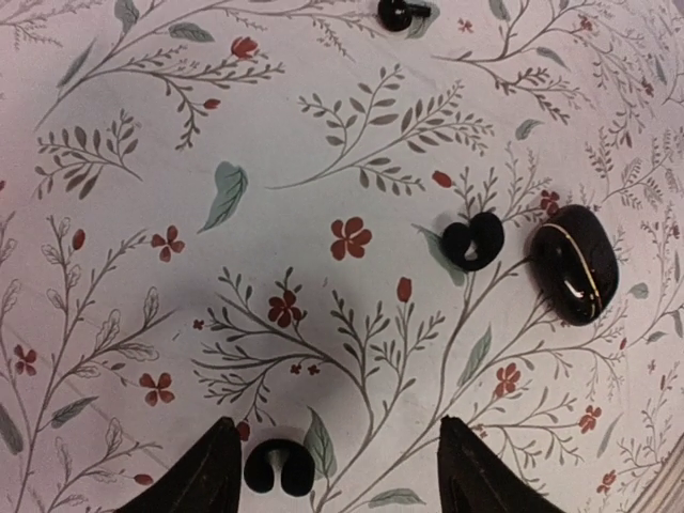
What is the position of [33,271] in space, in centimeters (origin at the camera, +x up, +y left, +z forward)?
(-0.8, 12.2, 11.1)

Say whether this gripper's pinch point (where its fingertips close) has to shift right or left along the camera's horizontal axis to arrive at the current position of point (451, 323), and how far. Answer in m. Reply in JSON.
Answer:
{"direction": "right", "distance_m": 0.046}

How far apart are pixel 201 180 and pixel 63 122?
0.072m

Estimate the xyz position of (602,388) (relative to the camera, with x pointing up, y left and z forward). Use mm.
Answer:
(-77, -148, 158)

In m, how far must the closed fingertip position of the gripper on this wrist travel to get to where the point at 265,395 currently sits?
0.042

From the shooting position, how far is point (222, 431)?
85 millimetres

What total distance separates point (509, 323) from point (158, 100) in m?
0.177

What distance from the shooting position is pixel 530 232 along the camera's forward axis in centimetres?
15.5

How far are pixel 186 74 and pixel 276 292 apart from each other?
0.318 feet

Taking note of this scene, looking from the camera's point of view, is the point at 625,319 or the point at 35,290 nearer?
the point at 35,290

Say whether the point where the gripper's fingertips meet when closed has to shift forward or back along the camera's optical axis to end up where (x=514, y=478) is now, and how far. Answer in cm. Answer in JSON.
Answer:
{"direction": "back", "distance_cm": 3.4}

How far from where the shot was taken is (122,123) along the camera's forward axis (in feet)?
0.405

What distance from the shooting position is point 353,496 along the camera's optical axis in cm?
12.8

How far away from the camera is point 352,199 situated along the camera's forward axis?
0.139 meters

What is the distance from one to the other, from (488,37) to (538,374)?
0.575 ft

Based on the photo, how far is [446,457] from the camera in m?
0.090

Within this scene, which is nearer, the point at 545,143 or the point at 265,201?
the point at 265,201

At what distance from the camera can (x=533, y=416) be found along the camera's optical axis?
0.148m

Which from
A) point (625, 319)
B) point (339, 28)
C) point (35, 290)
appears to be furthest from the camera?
point (625, 319)

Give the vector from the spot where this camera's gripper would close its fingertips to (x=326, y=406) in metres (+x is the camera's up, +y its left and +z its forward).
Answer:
(-0.007, 0.005, 0.036)

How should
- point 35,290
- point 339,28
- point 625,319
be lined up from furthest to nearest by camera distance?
point 625,319
point 339,28
point 35,290

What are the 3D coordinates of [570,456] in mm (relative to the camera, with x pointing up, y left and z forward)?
(-113, -127, 151)

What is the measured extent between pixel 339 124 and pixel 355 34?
0.049m

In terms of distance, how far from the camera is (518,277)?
15.1cm

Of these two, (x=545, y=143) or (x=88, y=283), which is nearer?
(x=88, y=283)

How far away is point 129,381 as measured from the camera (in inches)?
4.57
